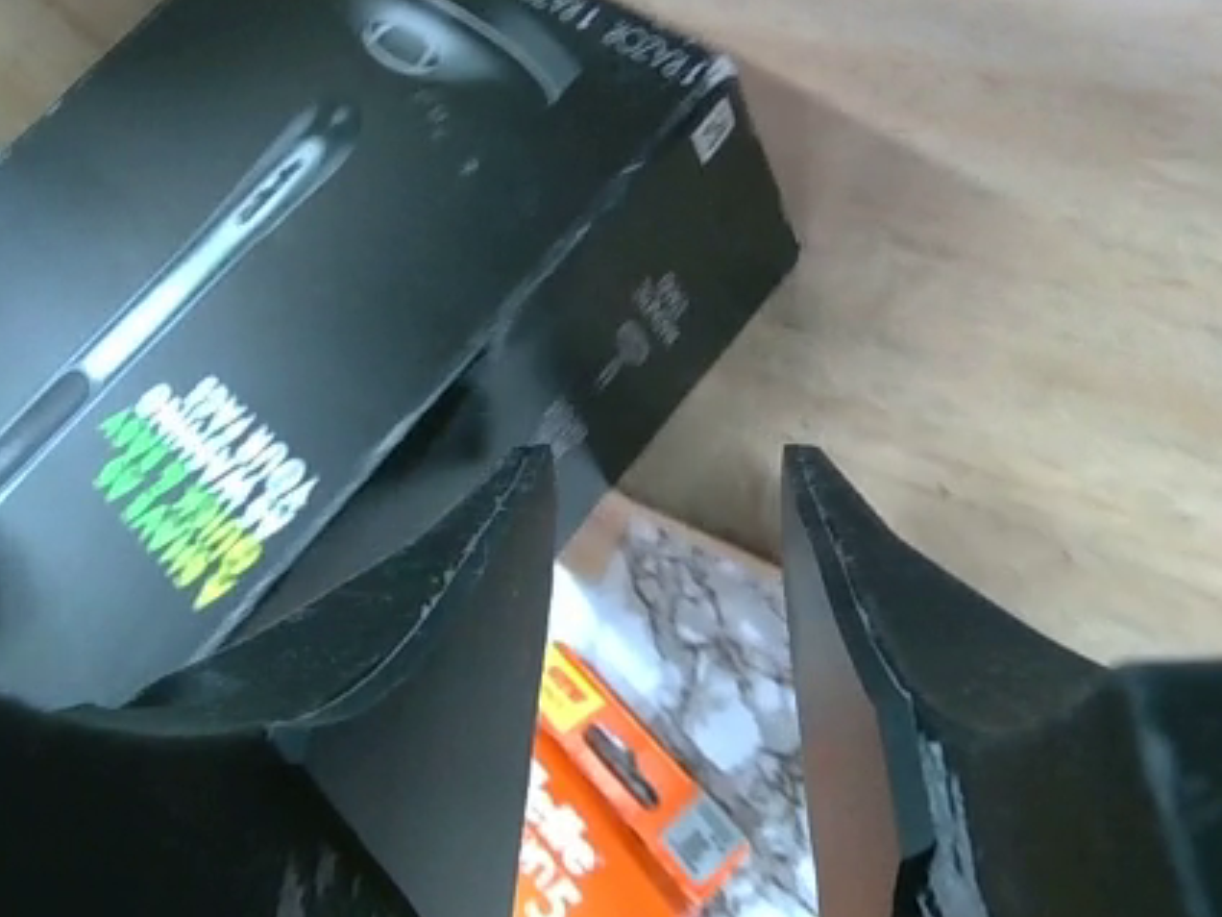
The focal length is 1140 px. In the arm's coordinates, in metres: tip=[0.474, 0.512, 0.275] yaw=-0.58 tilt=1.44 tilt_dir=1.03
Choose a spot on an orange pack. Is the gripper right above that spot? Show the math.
Orange pack: at (623, 855)
Spot straight below the gripper: (727, 556)
Gap right in the image ≈ -0.086 m
Gap up in the image ≈ -0.016 m
Image right, in the arm's axes = (cos(yaw), sin(yaw)) = (cos(-0.58), sin(-0.58)) = (0.836, -0.548)
Image up, in the arm's axes = (-sin(yaw), cos(yaw)) = (0.548, 0.836)
Move = gap right × image right + gap up × image up = -0.086 × (0.836, -0.548) + (-0.016) × (0.548, 0.836) = (-0.081, 0.034) m
Target = tip + move = (0.474, 0.512) + (-0.081, 0.034) = (0.393, 0.546) m
Length of the move = √((-0.081)² + 0.034²) = 0.088 m
Lined up (within 0.02 m)? 0.088 ≥ 0.02, so no
